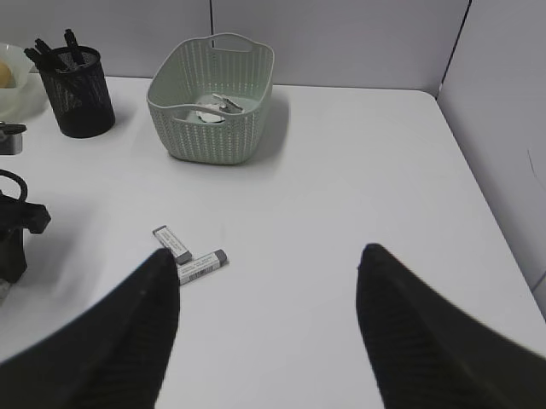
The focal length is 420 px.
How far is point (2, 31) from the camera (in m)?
0.681
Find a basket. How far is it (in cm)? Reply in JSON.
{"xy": [200, 70], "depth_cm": 66.2}
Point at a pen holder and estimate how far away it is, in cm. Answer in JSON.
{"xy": [77, 89], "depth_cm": 55.0}
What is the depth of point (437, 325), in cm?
7.8
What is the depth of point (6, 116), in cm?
61.7
